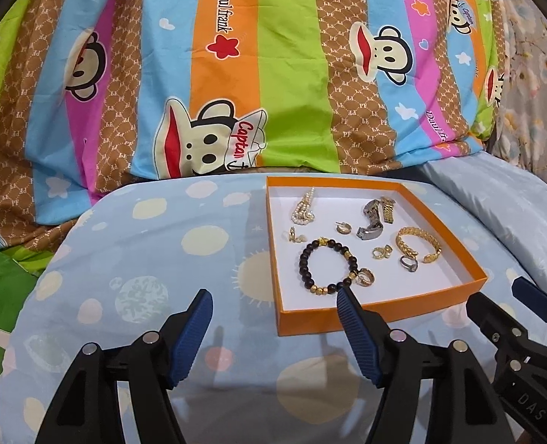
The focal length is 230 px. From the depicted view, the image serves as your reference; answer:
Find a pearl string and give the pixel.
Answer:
(305, 211)

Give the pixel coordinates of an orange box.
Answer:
(399, 305)

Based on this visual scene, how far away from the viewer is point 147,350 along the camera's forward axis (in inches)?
2.41

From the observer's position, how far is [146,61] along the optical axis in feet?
1.054

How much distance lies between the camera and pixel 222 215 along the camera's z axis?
0.271 meters

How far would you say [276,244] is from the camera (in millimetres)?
230

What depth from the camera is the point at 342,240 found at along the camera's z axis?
0.788 feet

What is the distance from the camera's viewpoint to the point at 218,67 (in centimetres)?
35.9

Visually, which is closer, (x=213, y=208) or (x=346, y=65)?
(x=213, y=208)

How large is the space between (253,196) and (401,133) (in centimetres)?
36.0

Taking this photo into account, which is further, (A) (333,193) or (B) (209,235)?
(A) (333,193)

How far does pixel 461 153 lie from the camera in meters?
0.473

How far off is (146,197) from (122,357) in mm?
296

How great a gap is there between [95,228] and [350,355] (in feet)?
1.066

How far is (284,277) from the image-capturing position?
19.4cm

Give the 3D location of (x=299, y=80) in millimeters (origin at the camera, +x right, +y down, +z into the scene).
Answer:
(51, -283, 397)

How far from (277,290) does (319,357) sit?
5.7cm

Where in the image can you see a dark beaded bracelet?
(323, 264)

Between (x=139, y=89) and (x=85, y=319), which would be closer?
(x=85, y=319)

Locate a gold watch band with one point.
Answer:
(387, 209)

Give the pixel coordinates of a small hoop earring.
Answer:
(342, 228)

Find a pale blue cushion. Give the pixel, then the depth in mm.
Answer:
[131,271], 190 mm

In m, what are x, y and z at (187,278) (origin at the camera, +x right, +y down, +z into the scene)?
(-0.076, 0.050, 0.190)
